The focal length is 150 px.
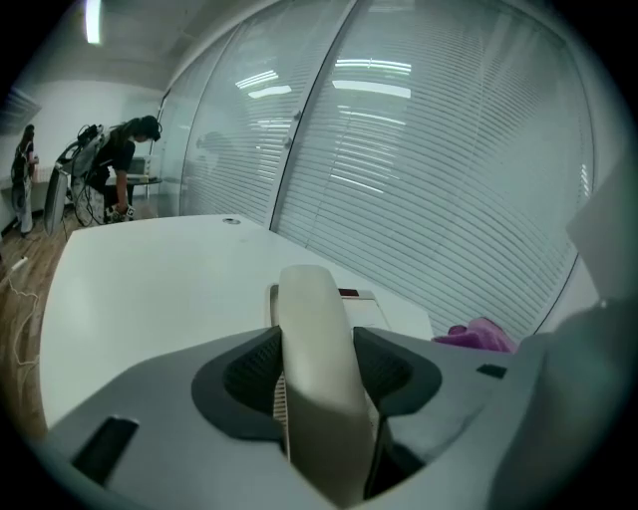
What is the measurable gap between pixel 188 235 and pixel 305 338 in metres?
0.45

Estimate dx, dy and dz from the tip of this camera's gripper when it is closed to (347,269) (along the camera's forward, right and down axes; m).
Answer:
(0.377, 0.083, -0.001)

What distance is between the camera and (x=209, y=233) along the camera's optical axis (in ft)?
1.28

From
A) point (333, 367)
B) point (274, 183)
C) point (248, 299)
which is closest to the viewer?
point (333, 367)

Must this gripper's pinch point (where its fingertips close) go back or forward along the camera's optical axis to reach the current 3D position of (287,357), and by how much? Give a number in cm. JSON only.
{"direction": "back", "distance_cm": 2.9}

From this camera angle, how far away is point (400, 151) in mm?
341

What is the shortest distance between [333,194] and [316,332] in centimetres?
43.8

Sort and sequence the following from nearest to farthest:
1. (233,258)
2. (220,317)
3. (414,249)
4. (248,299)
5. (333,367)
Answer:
(333,367), (220,317), (248,299), (233,258), (414,249)

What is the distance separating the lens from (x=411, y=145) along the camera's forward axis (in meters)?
0.32

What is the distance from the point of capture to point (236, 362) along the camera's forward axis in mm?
50

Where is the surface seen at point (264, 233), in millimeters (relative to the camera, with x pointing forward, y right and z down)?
(523, -198, -72)

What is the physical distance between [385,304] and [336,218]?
291mm

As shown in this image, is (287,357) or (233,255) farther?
(233,255)

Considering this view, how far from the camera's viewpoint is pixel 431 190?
33.0 centimetres

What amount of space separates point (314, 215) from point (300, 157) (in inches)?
8.43

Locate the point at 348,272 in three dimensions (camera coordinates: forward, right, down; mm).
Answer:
(470, 91, 60)

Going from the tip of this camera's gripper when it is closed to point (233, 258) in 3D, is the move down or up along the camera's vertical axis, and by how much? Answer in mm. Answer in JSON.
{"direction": "up", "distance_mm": 41}

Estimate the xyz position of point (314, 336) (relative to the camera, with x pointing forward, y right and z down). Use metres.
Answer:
(0.087, -0.003, 0.052)

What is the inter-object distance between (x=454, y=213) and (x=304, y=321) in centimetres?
45.4

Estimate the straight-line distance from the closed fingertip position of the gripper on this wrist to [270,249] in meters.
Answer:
0.36

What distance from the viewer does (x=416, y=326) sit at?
12.27 inches

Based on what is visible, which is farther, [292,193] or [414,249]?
[292,193]

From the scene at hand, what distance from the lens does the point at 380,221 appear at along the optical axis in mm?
412

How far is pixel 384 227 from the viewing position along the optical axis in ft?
1.34

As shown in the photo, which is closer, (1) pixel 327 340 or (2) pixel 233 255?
(1) pixel 327 340

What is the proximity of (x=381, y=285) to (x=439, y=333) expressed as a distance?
0.26 metres

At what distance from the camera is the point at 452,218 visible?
320mm
